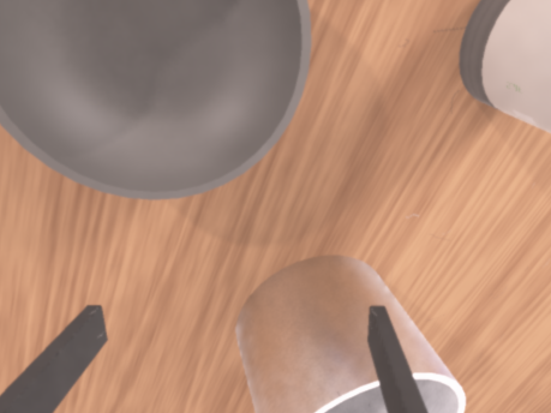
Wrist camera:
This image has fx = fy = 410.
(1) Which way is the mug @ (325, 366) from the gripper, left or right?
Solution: right
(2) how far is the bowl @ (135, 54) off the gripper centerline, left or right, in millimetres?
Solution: left: 34 millimetres
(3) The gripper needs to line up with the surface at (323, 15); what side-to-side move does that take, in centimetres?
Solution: right: 2.9 centimetres
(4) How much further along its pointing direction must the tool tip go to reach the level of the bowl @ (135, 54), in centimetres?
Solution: 2.8 centimetres
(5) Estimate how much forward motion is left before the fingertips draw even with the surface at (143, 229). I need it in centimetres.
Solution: 4.7 centimetres
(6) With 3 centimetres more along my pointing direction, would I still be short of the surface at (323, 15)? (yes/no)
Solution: yes
